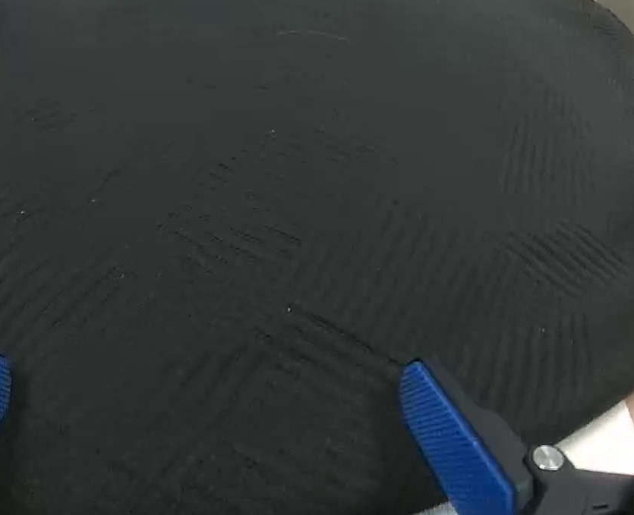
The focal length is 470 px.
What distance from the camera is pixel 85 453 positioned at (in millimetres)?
91

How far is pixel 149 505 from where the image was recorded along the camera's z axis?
8.8 centimetres

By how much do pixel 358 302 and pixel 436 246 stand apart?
0.036 metres

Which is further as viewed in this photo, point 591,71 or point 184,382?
point 591,71

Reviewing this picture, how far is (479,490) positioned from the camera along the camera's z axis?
77 millimetres

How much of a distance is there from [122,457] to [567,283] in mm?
151

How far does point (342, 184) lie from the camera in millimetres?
158

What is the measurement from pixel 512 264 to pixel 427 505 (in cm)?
8.5

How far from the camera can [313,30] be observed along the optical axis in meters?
0.225

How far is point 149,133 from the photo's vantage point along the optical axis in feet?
0.515

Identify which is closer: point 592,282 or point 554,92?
point 592,282

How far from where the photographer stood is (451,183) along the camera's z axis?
0.561 ft

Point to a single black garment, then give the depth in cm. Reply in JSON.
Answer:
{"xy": [255, 215], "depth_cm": 14.3}

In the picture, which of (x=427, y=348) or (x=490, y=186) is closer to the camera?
(x=427, y=348)

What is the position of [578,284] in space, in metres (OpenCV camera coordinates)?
(0.098, 0.011, 0.154)

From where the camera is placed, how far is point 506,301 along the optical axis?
14.3 centimetres

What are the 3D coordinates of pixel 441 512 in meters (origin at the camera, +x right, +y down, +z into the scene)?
(0.035, 0.064, 0.105)

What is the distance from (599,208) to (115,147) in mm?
203
